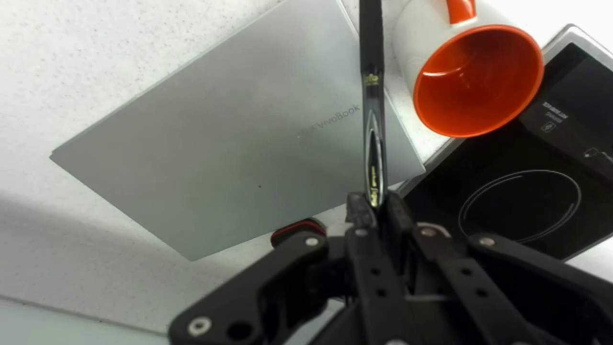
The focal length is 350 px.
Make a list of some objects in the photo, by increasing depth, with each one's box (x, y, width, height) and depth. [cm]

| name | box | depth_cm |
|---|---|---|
| white and orange mug | [393, 0, 151, 138] | 31.6 |
| silver laptop | [51, 0, 373, 260] | 36.7 |
| black induction cooktop | [405, 26, 208, 233] | 41.9 |

